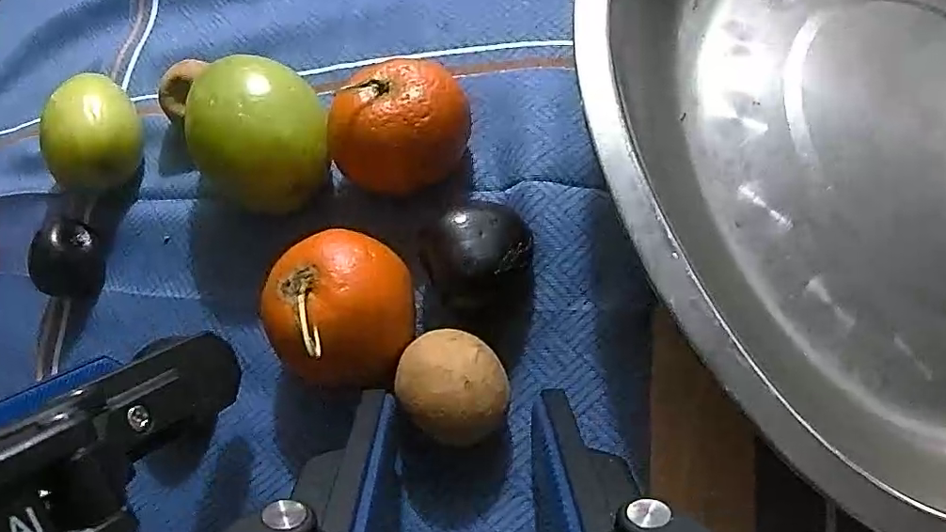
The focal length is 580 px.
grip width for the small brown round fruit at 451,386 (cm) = 2.2
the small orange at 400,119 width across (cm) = 3.4
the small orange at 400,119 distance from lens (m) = 0.130
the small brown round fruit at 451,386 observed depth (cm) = 11.5
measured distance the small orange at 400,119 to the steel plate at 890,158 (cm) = 13.5
